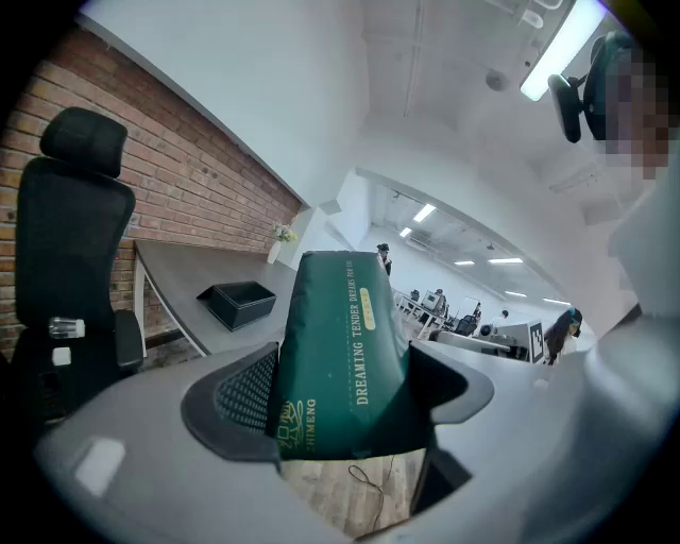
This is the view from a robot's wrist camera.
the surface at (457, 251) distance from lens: 4.89 metres
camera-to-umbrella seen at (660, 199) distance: Not in frame
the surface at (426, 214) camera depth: 3.18 metres
